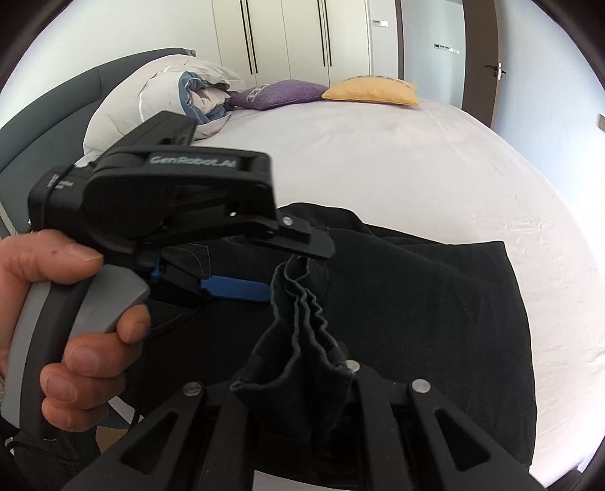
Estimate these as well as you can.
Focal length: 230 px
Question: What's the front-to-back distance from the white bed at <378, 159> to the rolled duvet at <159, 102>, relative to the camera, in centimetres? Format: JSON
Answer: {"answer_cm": 6.0}

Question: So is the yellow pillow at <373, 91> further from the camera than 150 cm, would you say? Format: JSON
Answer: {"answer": false}

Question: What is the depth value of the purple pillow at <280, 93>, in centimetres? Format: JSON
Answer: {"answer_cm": 80.5}

